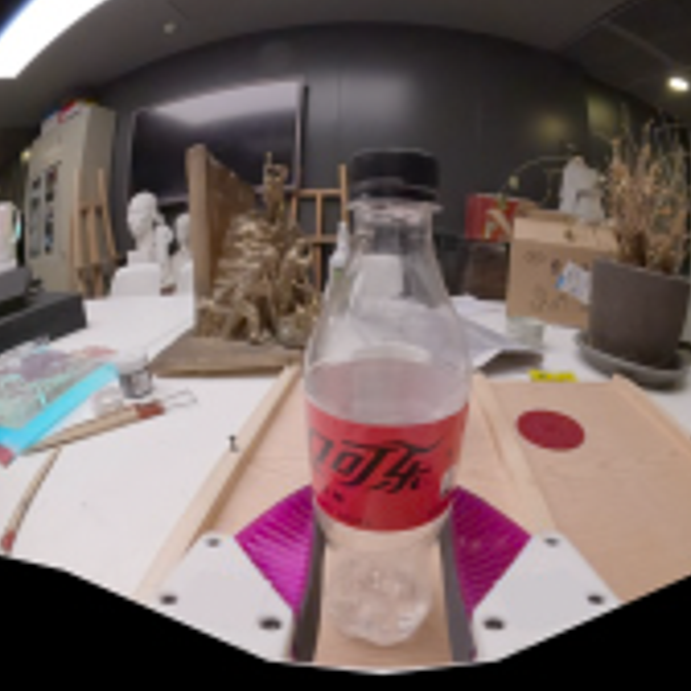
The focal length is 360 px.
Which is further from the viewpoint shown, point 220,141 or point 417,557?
point 220,141

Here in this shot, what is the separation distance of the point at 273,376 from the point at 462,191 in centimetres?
227.8

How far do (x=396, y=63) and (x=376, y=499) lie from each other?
9.374 ft

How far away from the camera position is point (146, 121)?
2137 millimetres

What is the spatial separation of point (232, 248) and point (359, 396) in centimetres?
66.2

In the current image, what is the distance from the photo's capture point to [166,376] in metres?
0.544

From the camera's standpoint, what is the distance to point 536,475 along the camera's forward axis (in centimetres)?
30.1

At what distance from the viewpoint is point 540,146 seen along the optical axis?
2.112 m

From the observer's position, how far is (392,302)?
9.4 cm

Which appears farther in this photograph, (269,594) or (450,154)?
(450,154)

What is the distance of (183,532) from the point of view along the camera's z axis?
0.225 meters

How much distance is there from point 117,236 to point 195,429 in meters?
3.000

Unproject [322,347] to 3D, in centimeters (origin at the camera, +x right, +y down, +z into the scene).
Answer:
(-0.6, 0.1, 10.0)

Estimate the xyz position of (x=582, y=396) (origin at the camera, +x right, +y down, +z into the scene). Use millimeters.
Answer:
(349, 77, 448)

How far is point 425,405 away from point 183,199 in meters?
2.799

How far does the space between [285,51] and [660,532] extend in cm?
311.9

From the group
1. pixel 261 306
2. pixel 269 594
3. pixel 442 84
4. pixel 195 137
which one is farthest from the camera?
pixel 195 137

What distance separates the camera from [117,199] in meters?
2.434

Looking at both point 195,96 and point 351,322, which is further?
point 195,96

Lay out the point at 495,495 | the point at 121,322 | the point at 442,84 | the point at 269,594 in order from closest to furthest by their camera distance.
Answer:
the point at 269,594, the point at 495,495, the point at 121,322, the point at 442,84

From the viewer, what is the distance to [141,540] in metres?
0.228

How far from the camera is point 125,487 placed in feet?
0.944

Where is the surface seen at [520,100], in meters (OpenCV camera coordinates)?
(1.262, -1.881, 2.002)
